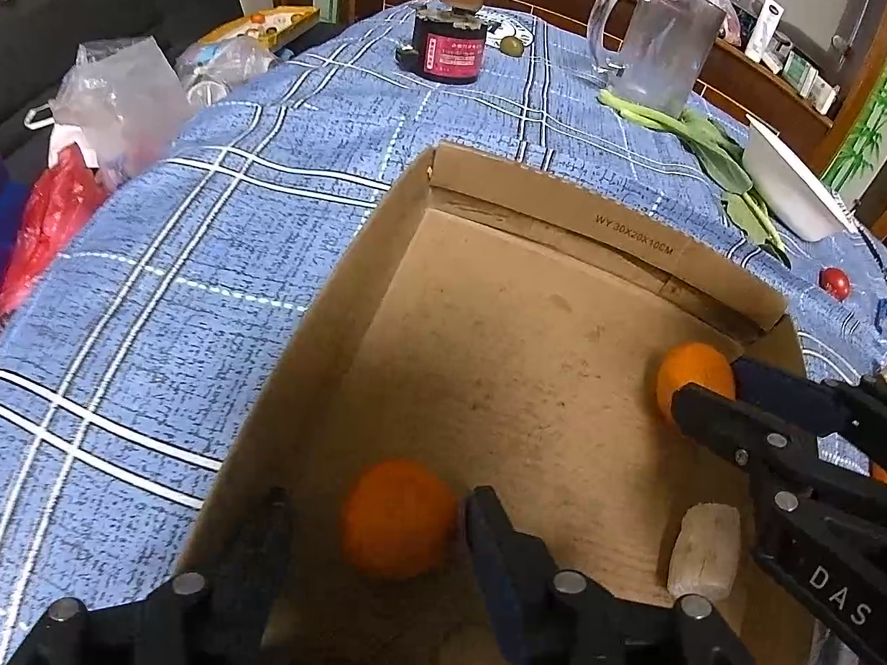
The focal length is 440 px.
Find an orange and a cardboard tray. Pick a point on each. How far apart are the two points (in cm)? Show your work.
Orange: at (400, 512), depth: about 11.0 cm
Cardboard tray: at (491, 333), depth: about 17.0 cm
Offset in the image plane: about 6.5 cm
Depth offset = 17.0 - 11.0 = 6.0 cm
Total distance = sqrt(offset in the image plane^2 + depth offset^2) = sqrt(6.5^2 + 6.0^2) = 8.8 cm
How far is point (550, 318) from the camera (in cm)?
17.7
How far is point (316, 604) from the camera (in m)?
0.12
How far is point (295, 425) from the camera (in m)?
0.13
